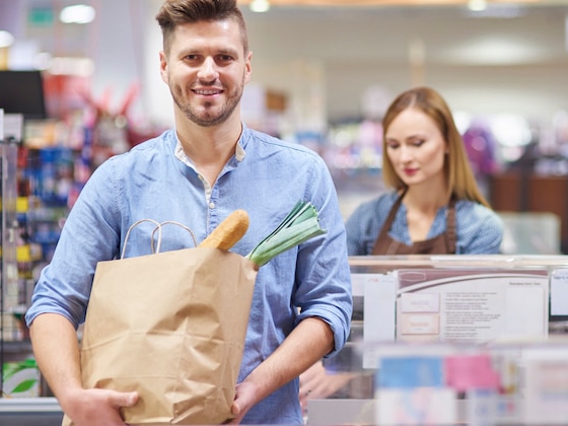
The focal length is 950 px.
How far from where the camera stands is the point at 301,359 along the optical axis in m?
1.98

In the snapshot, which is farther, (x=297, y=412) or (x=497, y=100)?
(x=497, y=100)

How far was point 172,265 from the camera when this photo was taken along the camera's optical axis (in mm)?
1792

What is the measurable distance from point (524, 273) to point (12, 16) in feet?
26.4

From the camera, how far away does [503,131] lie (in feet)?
52.9

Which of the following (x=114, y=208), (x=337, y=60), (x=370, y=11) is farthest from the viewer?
(x=337, y=60)

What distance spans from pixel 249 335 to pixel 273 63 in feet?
39.8

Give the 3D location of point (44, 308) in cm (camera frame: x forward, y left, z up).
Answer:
(199, 50, -20)

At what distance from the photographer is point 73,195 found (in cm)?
541

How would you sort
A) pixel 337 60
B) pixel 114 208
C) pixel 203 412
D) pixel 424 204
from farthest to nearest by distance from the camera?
pixel 337 60 → pixel 424 204 → pixel 114 208 → pixel 203 412

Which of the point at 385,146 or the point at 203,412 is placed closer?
the point at 203,412

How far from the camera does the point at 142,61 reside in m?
10.2

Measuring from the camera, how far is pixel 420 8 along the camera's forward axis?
7.95 m

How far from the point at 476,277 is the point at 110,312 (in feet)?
3.61

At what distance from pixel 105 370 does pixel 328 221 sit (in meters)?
0.61

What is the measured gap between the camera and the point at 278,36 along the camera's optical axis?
13969 mm

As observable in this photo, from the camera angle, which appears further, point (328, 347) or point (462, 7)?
point (462, 7)

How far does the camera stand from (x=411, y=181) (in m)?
3.42

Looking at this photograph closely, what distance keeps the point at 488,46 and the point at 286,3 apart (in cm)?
750

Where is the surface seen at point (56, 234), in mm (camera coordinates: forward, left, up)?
(5234, 1260, -121)

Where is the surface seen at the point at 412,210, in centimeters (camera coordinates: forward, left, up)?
(348, -47, 1)

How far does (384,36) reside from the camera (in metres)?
14.2

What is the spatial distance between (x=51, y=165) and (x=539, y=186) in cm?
522
